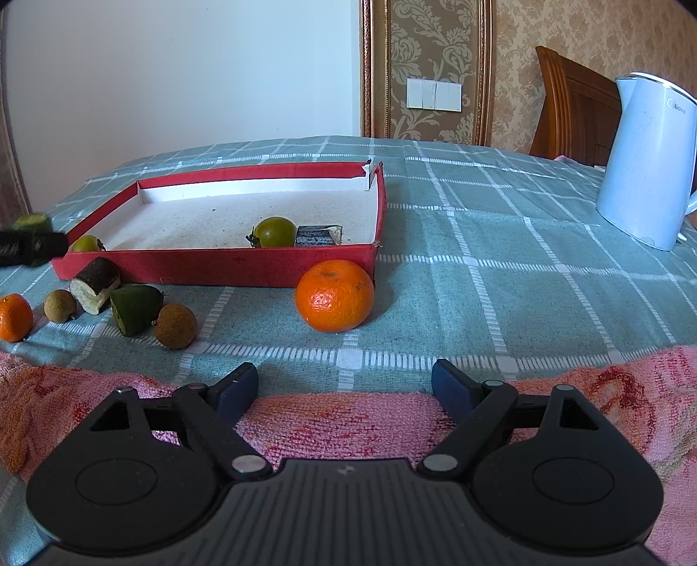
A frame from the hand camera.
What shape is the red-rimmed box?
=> It is rectangular.
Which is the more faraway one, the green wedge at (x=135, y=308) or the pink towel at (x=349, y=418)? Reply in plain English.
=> The green wedge sits farther back.
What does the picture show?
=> A black gripper faces a table with a checked cloth, a pink towel, a shallow red and white box, several small fruits and vegetable pieces, and a pale blue kettle.
